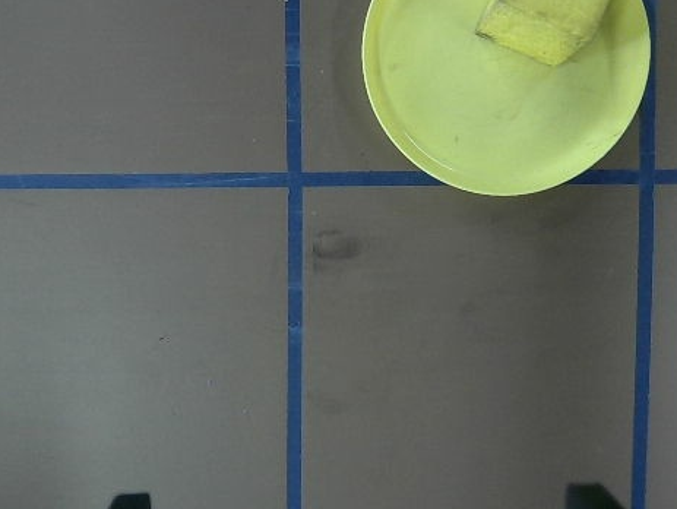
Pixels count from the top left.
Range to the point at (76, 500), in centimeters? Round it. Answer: 47 centimeters
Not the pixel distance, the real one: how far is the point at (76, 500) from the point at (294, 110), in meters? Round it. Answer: 0.31 meters
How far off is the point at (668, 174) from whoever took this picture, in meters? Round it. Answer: 0.47 meters
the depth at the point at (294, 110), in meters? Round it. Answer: 0.46 meters
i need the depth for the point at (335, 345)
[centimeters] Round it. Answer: 47 centimeters
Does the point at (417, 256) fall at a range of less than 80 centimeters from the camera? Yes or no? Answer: yes
